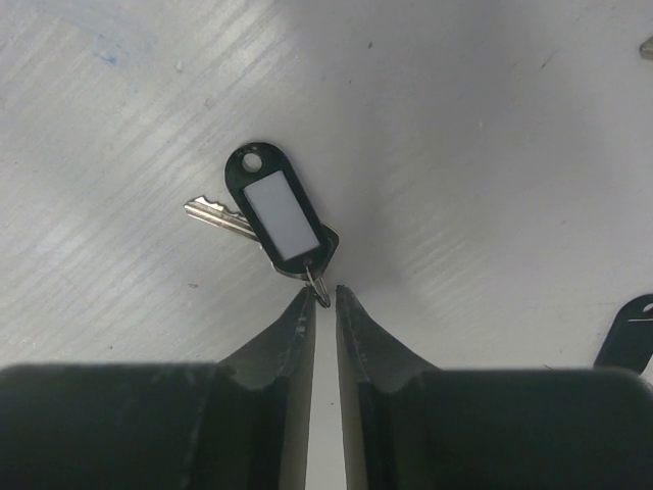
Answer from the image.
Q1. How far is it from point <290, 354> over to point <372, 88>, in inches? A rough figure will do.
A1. Estimated: 3 inches.

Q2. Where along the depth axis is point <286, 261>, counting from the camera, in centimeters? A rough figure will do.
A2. Estimated at 14 centimeters.

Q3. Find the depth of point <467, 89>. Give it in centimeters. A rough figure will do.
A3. It's about 12 centimeters away.

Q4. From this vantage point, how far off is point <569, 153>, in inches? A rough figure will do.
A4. About 5 inches.

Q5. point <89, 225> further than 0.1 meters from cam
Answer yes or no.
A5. yes

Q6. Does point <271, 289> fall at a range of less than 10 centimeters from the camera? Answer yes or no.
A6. no

